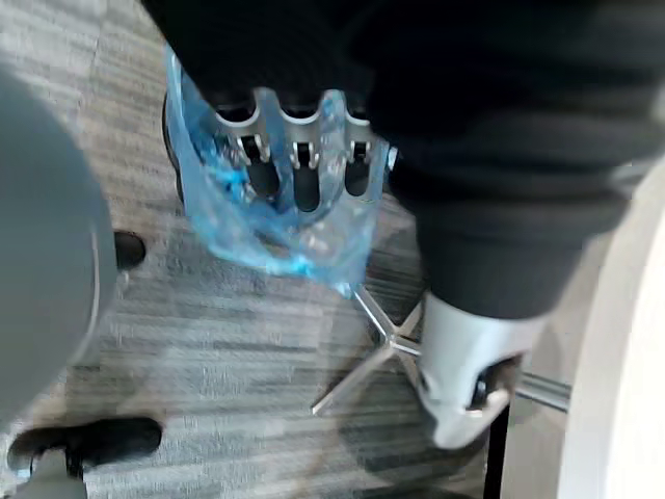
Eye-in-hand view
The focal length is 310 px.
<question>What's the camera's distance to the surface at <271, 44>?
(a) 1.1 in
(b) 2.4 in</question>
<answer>b</answer>
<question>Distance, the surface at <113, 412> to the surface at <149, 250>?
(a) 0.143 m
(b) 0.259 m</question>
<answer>b</answer>
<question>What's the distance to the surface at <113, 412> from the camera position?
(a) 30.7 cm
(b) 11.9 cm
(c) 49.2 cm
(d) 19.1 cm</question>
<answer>c</answer>
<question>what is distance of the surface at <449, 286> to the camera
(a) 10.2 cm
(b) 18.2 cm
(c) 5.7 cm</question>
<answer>c</answer>
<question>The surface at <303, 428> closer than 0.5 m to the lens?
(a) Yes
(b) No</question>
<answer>b</answer>
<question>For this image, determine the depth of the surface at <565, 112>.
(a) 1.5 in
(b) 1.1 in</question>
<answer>a</answer>
